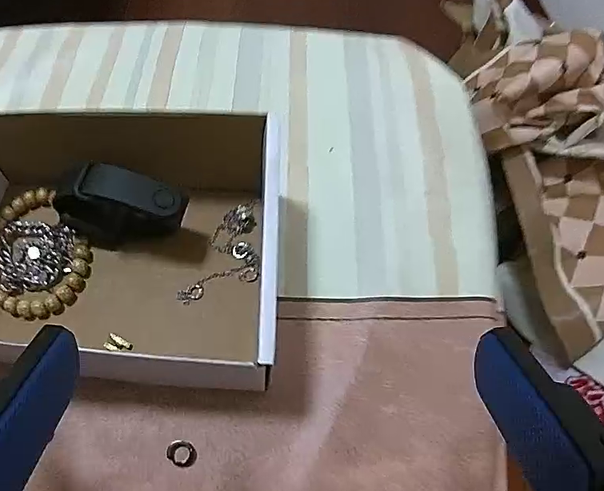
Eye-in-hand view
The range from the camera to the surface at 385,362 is 10.0 in.
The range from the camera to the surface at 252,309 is 10.3 in.
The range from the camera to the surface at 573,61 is 22.5 in.
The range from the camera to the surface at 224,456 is 9.0 in.
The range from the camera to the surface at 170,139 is 9.6 in.
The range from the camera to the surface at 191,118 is 9.1 in.
